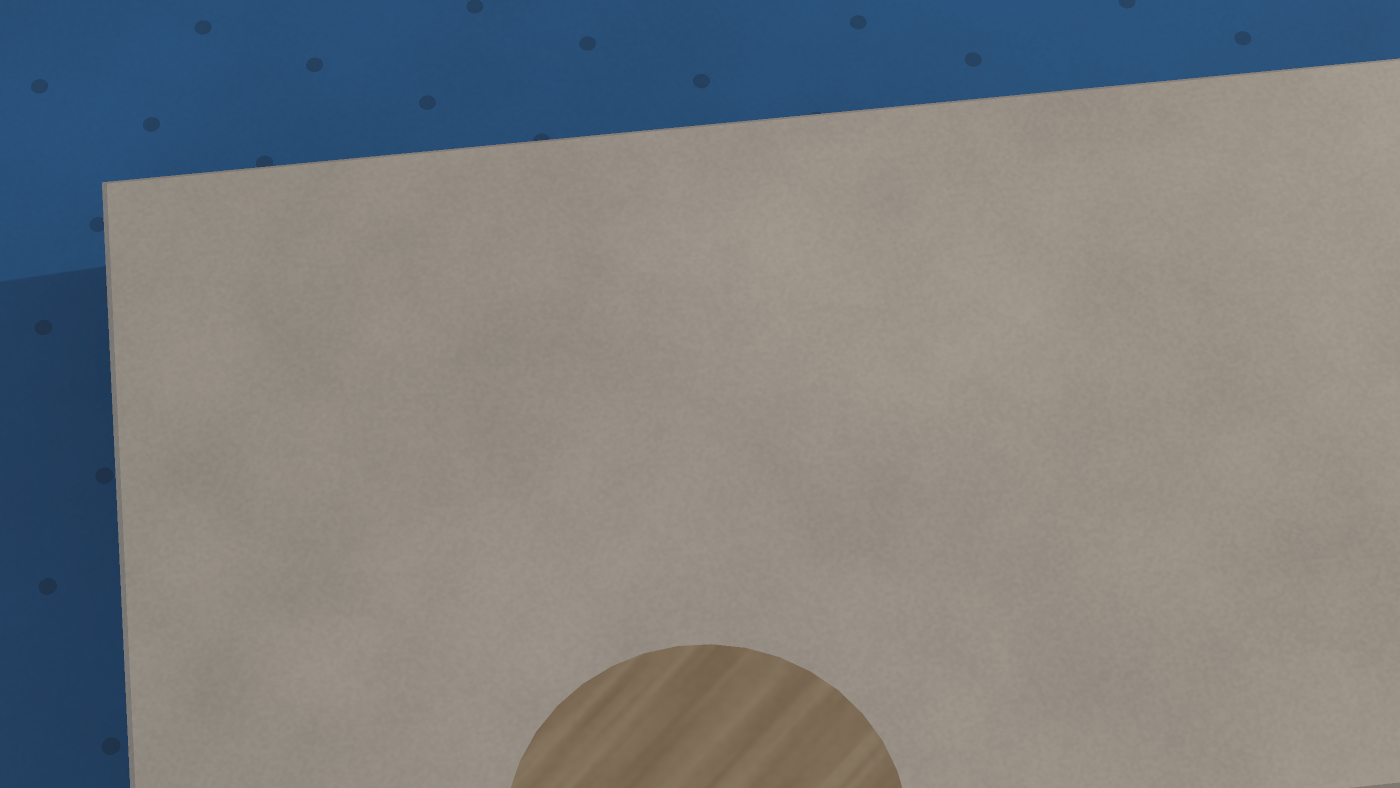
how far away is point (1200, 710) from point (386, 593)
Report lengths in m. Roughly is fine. 0.11 m.
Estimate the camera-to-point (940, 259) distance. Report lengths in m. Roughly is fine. 0.52 m.
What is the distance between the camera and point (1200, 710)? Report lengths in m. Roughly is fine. 0.49 m.
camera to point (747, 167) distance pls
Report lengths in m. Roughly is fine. 0.53 m.
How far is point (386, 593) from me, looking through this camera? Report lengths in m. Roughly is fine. 0.50 m.
